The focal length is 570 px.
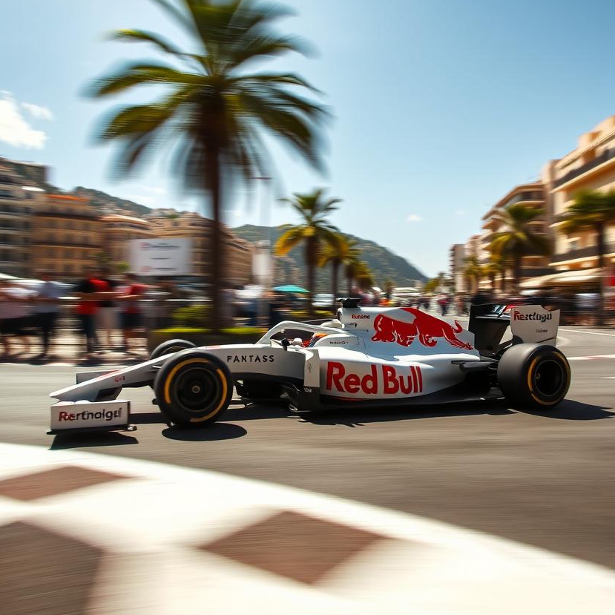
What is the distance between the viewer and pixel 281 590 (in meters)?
1.97

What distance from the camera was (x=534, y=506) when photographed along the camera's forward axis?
2.82 m

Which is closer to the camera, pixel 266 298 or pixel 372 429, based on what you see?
pixel 372 429

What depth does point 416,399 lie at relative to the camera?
208 inches

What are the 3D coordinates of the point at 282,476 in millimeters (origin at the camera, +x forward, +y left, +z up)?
(3312, 147, -985)

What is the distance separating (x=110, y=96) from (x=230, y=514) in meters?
11.3

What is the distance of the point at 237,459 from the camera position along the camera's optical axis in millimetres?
3682

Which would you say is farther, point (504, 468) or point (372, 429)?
point (372, 429)

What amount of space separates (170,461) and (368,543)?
5.56ft

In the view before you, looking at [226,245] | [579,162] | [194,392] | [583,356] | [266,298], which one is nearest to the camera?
[194,392]

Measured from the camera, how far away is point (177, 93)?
12.1 metres

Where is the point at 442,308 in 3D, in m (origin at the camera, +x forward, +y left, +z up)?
(45.22, -10.66, -0.14)

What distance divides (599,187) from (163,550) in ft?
164

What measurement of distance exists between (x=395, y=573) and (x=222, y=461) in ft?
5.83

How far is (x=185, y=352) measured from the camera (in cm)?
456

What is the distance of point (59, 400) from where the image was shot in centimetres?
462

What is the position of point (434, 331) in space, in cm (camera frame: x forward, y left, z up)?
(592, -131, -25)

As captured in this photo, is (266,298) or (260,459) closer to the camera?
(260,459)

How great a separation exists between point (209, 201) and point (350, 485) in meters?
10.1

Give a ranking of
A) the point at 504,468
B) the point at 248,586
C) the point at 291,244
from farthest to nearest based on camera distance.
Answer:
1. the point at 291,244
2. the point at 504,468
3. the point at 248,586

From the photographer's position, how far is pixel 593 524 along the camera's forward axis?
2577mm

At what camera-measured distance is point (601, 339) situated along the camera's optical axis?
625 inches

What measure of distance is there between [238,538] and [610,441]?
3118 millimetres
